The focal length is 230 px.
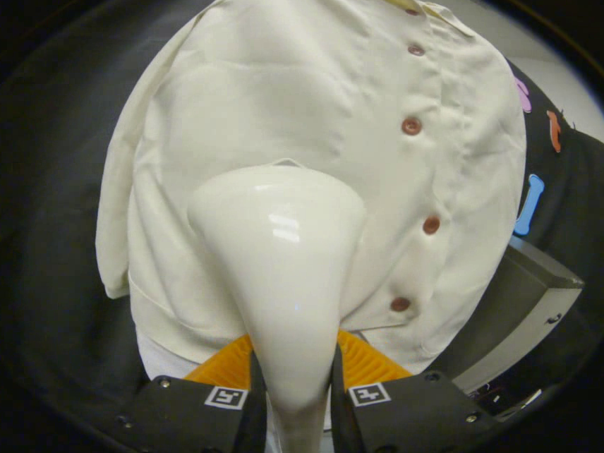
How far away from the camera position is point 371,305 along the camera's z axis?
158mm

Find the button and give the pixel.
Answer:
[431, 224]

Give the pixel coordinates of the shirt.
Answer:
[267,98]

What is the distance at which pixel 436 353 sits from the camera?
17.2cm

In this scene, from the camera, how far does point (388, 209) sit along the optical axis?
0.493 feet

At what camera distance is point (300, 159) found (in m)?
0.145
